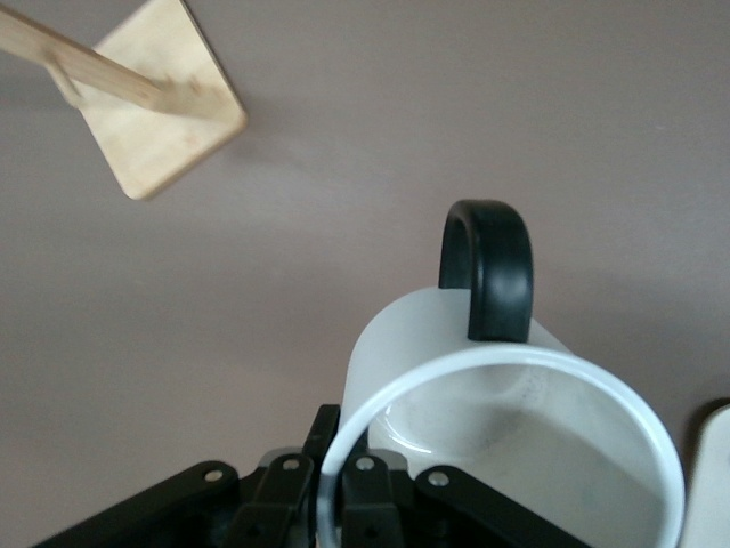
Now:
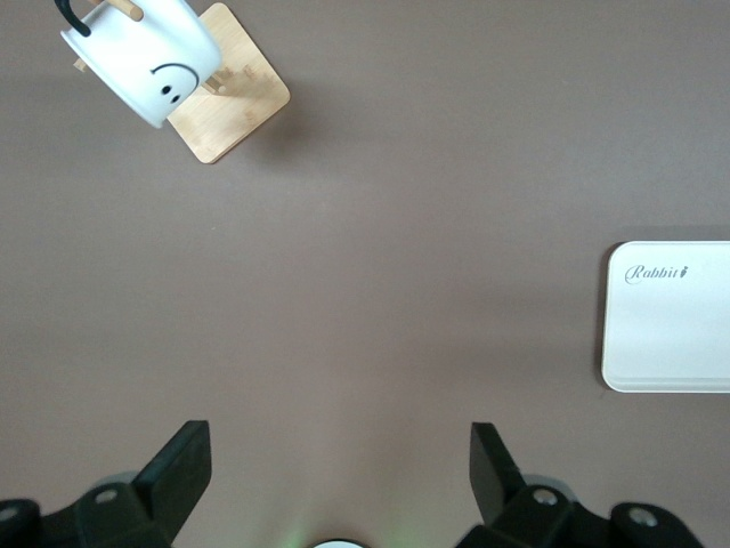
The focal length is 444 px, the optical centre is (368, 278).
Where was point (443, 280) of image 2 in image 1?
hidden
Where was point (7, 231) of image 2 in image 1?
out of view
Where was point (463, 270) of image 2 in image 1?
hidden
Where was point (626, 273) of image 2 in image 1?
out of view
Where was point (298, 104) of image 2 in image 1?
[255, 130]
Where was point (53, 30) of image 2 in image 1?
out of view
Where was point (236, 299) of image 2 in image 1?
[158, 378]
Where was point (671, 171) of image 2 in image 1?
out of view
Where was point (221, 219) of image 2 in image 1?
[149, 273]
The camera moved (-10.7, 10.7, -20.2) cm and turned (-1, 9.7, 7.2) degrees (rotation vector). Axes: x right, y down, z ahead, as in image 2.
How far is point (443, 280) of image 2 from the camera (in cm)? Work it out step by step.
Same point in image 1: hidden, so can't triangulate
Estimated depth ≈ 64.2 cm
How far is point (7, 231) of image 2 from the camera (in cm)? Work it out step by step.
Same point in image 1: out of view, so can't triangulate
Estimated depth ≈ 65.4 cm
